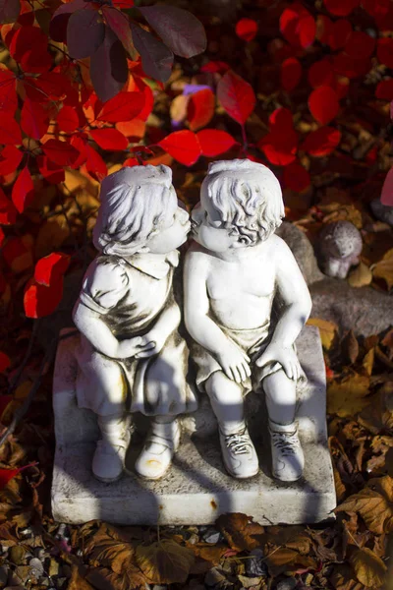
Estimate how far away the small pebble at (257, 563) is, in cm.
266.3
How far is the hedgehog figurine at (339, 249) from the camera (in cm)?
356.6
